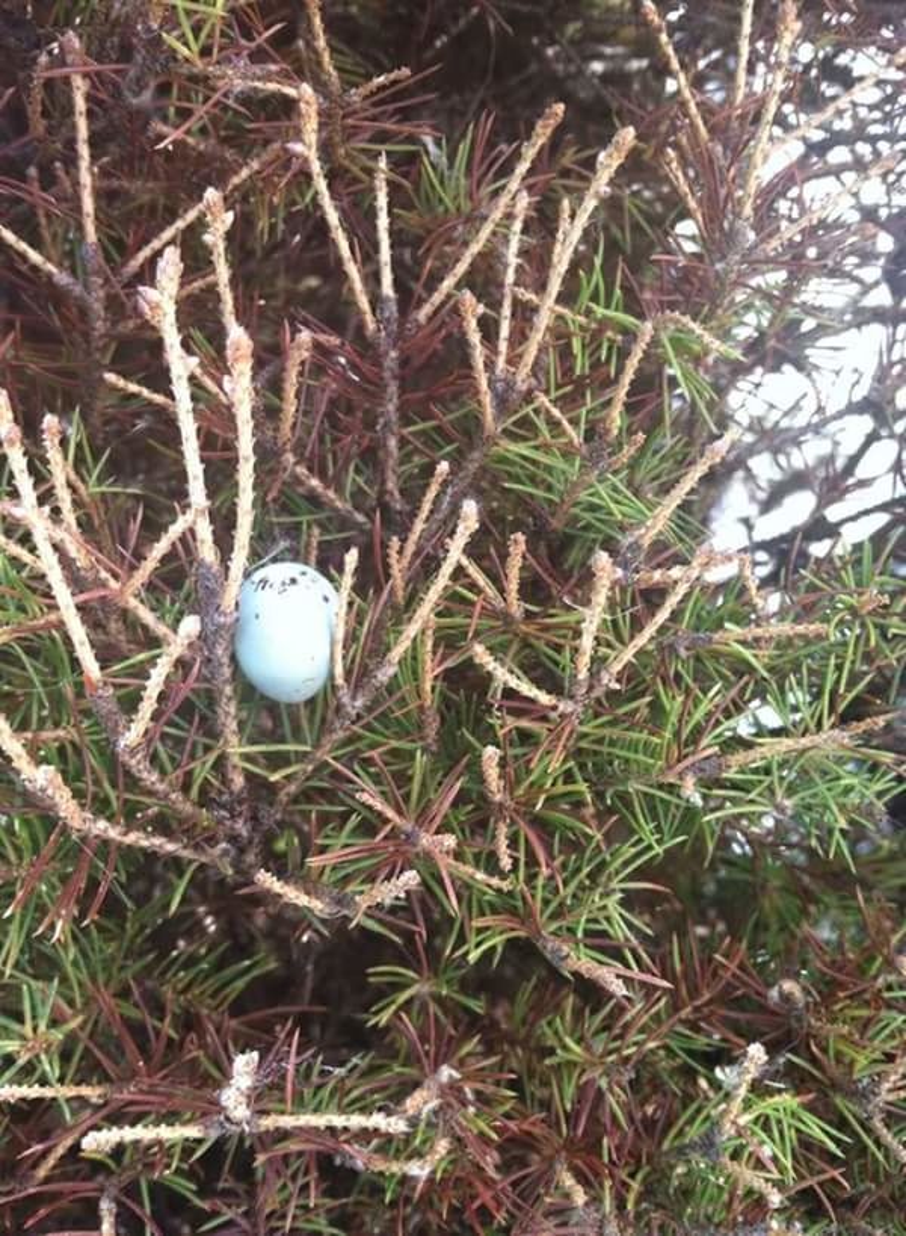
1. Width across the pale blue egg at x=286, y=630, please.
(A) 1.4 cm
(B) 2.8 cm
(A)
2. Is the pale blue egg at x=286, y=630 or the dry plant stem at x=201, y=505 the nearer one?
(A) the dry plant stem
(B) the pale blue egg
(A)
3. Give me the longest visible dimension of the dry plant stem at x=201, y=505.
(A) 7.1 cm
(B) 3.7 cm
(A)
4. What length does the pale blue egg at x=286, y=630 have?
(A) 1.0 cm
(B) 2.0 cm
(B)
